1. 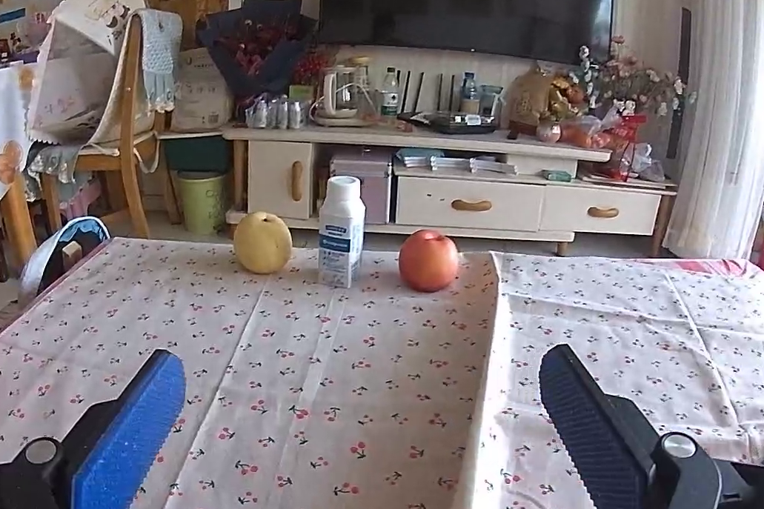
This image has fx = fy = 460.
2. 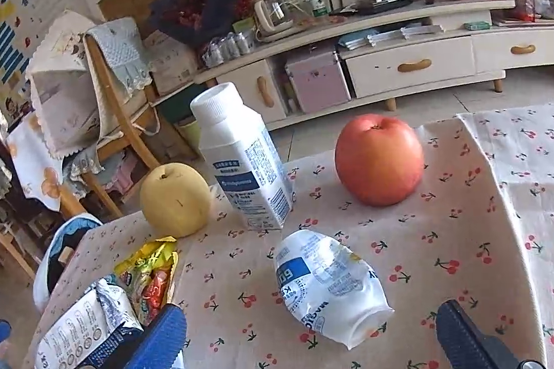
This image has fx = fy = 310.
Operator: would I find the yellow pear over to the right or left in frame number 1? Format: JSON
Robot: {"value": "left"}
